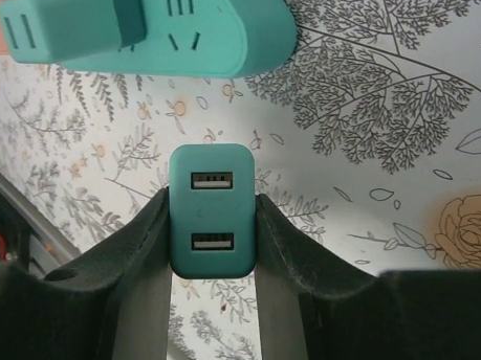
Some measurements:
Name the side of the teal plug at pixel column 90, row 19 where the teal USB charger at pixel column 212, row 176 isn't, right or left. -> left
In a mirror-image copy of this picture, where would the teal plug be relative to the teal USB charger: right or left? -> right
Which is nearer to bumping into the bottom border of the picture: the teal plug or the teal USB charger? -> the teal USB charger
